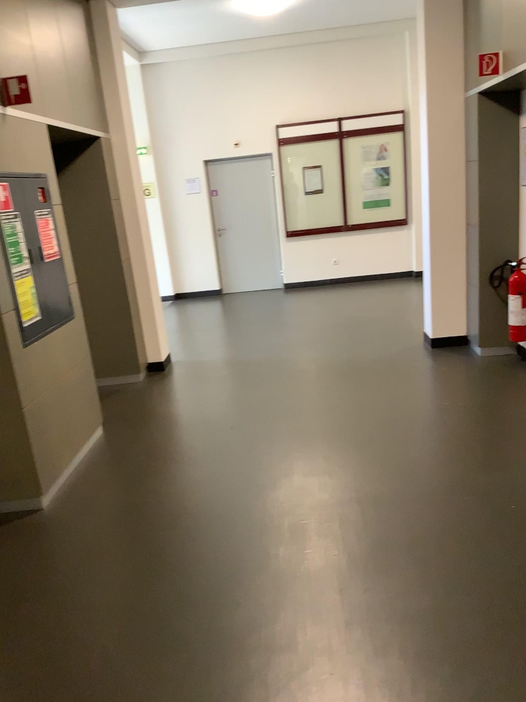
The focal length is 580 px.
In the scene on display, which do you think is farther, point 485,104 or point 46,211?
point 485,104

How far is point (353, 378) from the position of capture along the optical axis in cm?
471

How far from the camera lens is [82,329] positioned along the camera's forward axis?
13.3ft

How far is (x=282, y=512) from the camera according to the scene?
2893 millimetres

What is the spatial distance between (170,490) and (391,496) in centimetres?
119

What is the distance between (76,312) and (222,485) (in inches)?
63.9

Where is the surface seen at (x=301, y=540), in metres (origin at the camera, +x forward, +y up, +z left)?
(2.66, -0.90, -0.18)

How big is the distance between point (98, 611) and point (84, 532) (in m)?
0.63

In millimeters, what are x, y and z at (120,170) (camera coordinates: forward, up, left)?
(4855, 1442, 1177)

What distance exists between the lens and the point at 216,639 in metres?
2.12

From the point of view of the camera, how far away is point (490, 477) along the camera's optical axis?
301 centimetres

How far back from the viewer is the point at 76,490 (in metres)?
3.32

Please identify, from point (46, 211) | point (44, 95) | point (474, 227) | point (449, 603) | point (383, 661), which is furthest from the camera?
point (474, 227)

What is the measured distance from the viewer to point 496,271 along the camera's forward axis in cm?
462

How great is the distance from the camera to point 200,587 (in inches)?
94.6

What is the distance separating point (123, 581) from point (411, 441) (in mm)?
1854

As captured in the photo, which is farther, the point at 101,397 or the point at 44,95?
the point at 101,397

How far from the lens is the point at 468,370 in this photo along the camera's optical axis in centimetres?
457

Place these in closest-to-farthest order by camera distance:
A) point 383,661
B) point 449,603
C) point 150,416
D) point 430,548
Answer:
point 383,661 < point 449,603 < point 430,548 < point 150,416

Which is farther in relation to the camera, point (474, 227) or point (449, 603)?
point (474, 227)

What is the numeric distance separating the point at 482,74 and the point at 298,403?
2.59 metres

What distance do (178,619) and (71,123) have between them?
3405mm

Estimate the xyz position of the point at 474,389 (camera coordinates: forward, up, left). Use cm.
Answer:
(418, -33, -152)
